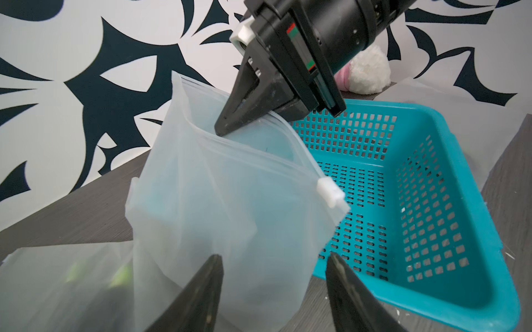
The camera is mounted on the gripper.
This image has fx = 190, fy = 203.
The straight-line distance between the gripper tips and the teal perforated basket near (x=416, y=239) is 21.5 cm.
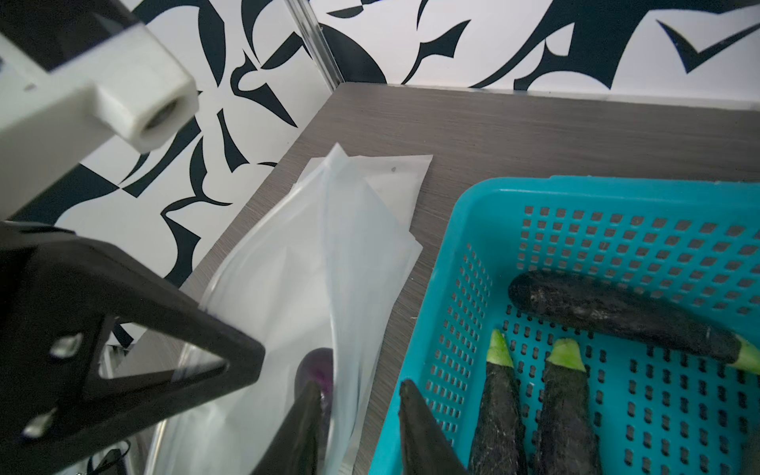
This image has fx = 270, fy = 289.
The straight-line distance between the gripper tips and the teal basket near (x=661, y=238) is 22.3 cm.
